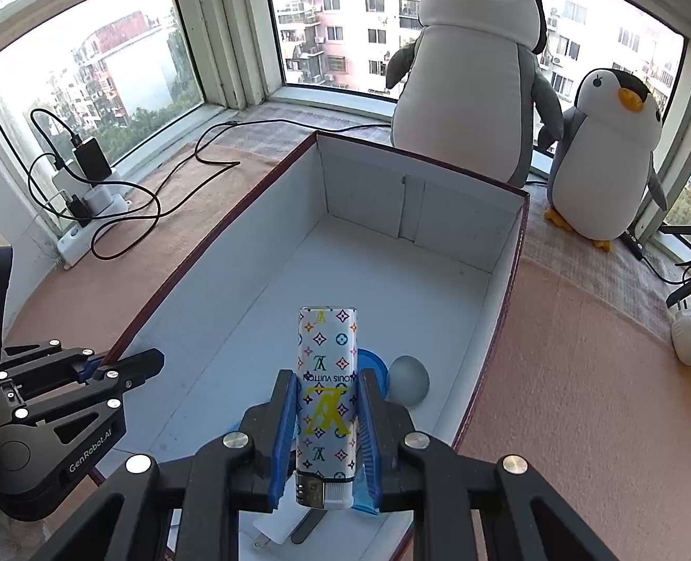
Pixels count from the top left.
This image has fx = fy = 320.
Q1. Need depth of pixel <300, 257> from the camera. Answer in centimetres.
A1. 31.3 cm

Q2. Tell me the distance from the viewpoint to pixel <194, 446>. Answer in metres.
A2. 0.210 m

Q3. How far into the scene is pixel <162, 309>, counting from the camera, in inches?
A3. 7.1 in

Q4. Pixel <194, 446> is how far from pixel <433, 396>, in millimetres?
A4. 193 mm

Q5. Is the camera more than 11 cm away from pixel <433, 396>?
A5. yes

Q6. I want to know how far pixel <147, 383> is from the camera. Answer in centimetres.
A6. 18.6 cm

